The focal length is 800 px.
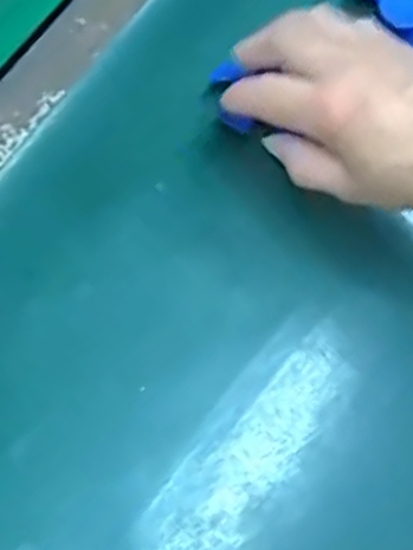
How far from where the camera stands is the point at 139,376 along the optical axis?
418 mm

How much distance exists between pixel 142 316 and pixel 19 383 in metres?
0.074

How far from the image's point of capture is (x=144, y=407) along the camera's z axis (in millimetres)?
412

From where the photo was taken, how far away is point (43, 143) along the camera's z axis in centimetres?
45.2

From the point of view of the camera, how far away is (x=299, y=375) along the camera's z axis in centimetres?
41.9

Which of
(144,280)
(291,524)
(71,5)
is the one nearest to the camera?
(291,524)

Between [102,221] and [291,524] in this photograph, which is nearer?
[291,524]

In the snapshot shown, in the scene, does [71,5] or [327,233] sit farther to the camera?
[71,5]

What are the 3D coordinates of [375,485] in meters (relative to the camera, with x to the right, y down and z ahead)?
(0.086, 0.108, 0.397)

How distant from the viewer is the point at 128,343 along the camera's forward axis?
424 millimetres

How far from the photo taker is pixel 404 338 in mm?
423

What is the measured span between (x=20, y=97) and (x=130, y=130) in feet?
0.242

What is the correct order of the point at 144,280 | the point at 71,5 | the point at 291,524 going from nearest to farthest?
the point at 291,524, the point at 144,280, the point at 71,5

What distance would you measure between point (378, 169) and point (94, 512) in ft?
0.704

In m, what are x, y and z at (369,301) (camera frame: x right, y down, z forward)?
(0.088, 0.014, 0.431)

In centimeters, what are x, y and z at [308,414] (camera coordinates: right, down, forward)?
(5.3, 7.3, 41.1)

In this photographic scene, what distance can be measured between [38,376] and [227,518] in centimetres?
12.2

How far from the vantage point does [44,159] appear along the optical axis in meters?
0.450

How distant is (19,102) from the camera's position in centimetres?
47.8

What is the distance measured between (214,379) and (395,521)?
4.64 inches

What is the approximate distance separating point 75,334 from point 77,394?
1.30 inches

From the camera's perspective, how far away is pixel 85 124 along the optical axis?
45.5 cm
